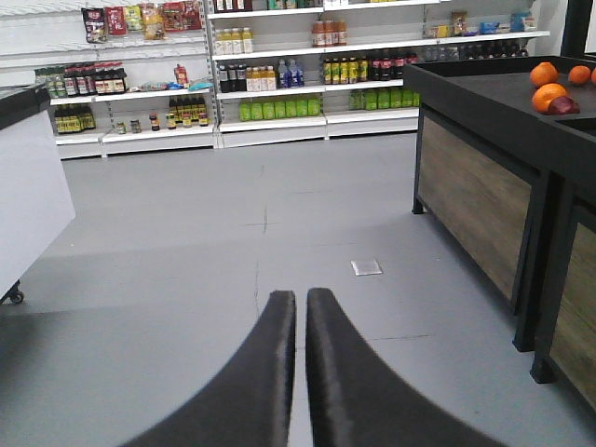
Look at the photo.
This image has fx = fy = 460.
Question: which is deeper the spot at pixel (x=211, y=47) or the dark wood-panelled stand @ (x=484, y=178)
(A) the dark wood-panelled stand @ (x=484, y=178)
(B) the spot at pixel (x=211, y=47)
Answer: B

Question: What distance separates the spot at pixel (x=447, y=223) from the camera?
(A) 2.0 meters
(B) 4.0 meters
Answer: A

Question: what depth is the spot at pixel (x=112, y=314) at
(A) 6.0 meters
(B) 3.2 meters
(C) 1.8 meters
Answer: C

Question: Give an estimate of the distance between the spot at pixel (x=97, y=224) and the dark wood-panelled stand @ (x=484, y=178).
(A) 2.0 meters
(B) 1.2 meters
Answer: A

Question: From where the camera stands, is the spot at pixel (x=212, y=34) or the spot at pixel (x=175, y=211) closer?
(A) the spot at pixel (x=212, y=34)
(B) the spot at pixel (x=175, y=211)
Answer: B

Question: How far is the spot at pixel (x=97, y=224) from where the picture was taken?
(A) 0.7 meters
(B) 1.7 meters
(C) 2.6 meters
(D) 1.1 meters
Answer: C

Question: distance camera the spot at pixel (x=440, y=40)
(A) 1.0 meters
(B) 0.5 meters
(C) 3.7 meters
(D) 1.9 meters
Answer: C

